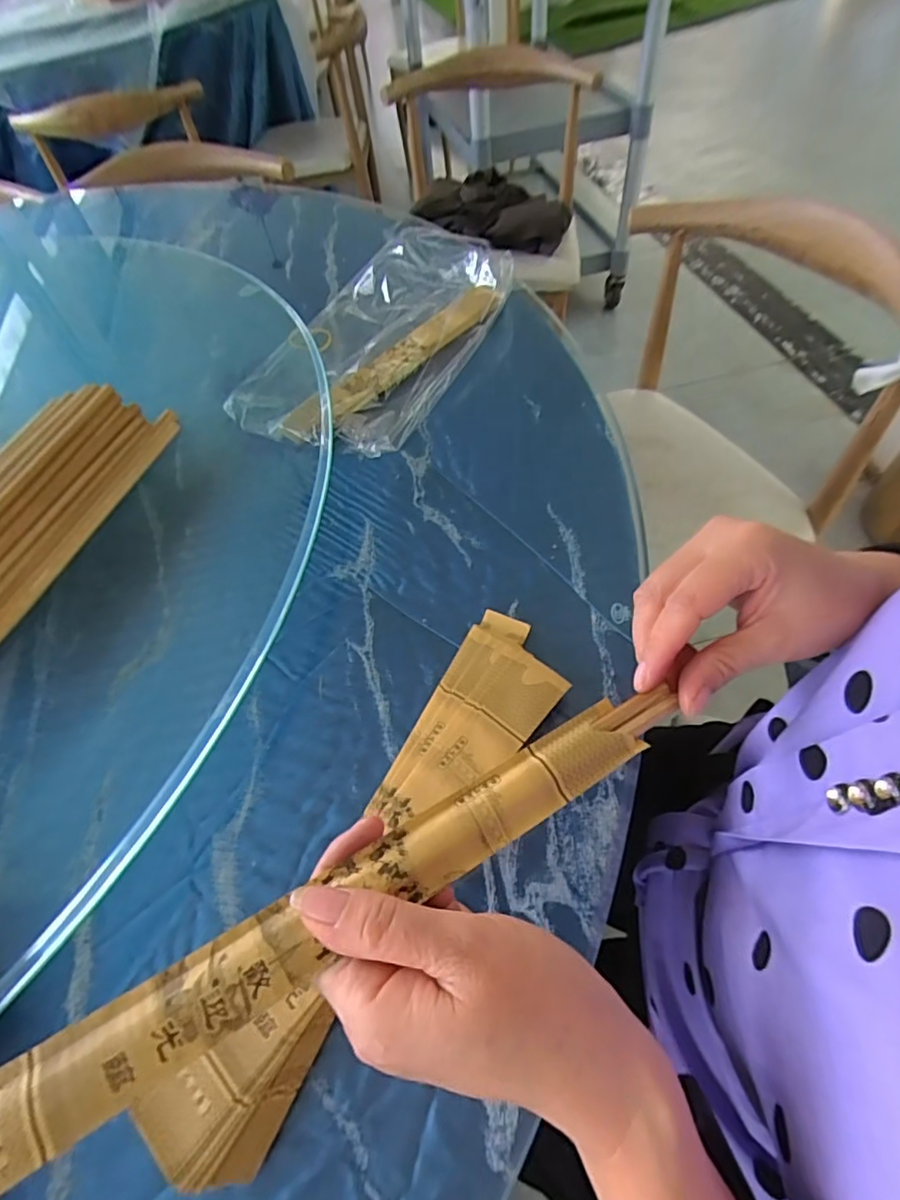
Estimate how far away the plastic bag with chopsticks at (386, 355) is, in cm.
51.2
